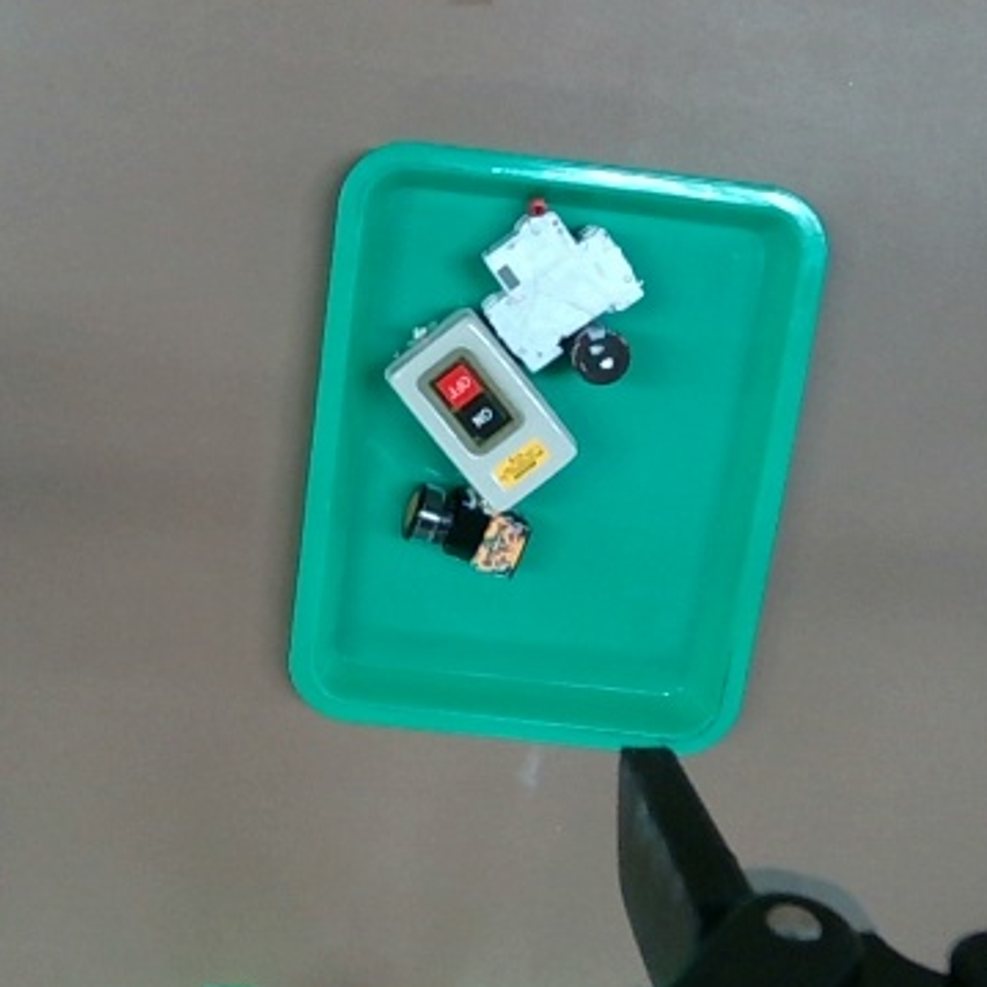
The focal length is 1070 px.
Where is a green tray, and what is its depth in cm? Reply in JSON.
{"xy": [617, 644], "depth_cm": 63.6}
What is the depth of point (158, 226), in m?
0.591
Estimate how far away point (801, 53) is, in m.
0.572
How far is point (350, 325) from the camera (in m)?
0.575
